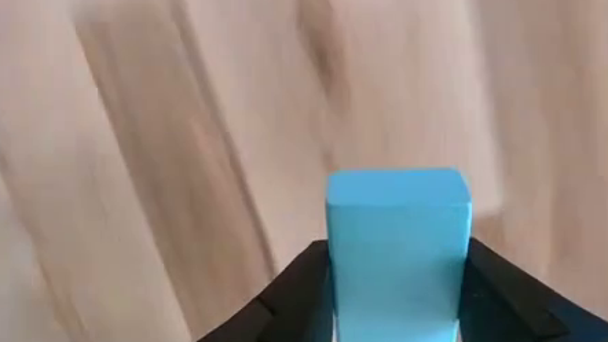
Measured from the camera, the spot at [533, 2] is 134 mm away.
The photo places the spot at [85, 212] at a depth of 177 mm.
From the look of it, the spot at [279, 230] is 168 mm from the camera.
